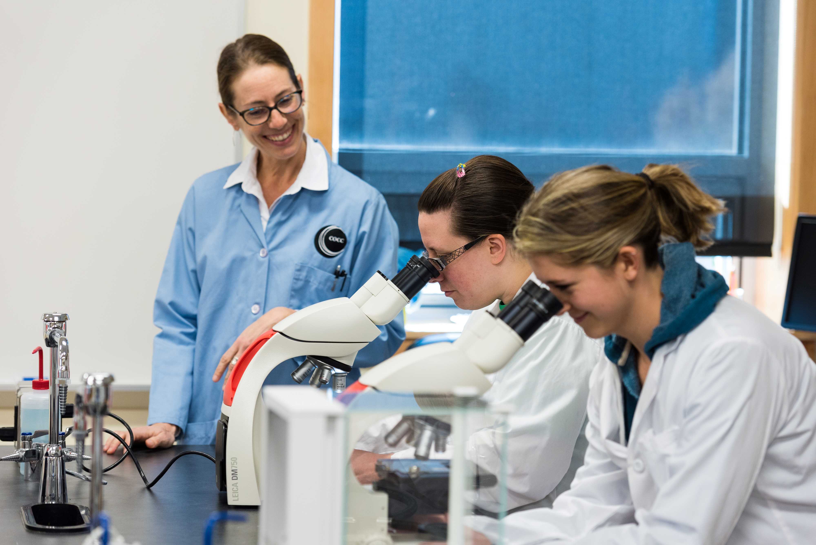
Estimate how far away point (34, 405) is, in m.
3.14
